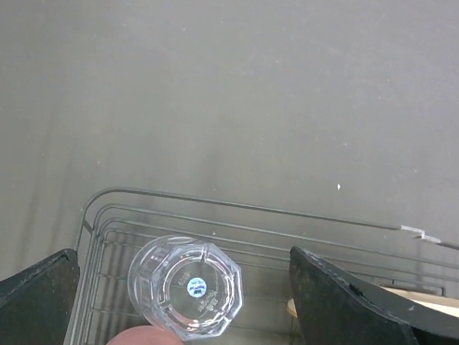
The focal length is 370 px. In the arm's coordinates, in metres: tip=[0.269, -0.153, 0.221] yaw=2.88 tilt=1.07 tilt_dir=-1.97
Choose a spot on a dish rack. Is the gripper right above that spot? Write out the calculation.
Dish rack: pixel (122, 218)
Going straight down, the gripper lands at: (147, 266)
Gap right in the picture ~ -0.013 m
Gap up in the picture ~ 0.049 m
Picture right, in the arm's axes = (cos(yaw), sin(yaw)) = (cos(2.88), sin(2.88)) = (-0.966, 0.259)
Picture up, in the arm's axes = (-sin(yaw), cos(yaw)) = (-0.259, -0.966)
Move = gap right * picture right + gap up * picture up = -0.013 * (-0.966, 0.259) + 0.049 * (-0.259, -0.966) = (0.000, -0.051) m
Goal = tip + move = (0.269, -0.153) + (0.000, -0.051) = (0.269, -0.204) m
Distance to move = sqrt(0.000**2 + (-0.051)**2) = 0.051 m
Lined up (within 0.02 m)? 0.051 >= 0.02, so no
